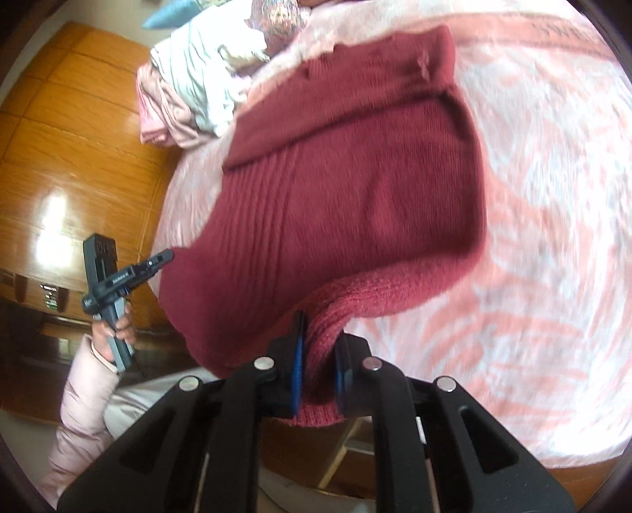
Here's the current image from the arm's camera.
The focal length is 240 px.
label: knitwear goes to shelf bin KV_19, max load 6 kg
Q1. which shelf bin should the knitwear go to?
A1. bin KV_19

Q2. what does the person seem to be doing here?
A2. they seem to be folding a knit garment on a bed-like surface using hand-held grippers.

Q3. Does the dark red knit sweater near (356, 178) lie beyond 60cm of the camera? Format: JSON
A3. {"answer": false}

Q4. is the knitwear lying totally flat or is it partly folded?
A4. partly folded

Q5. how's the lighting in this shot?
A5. it's fairly bright, with a strong glare on the shiny wood and a washed-out patch on the patterned fabric at the right.

